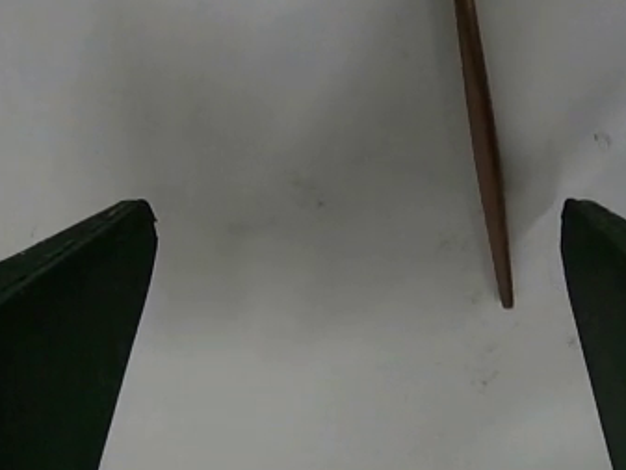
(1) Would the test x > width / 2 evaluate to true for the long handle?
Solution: Yes
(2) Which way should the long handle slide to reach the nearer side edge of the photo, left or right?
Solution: Right
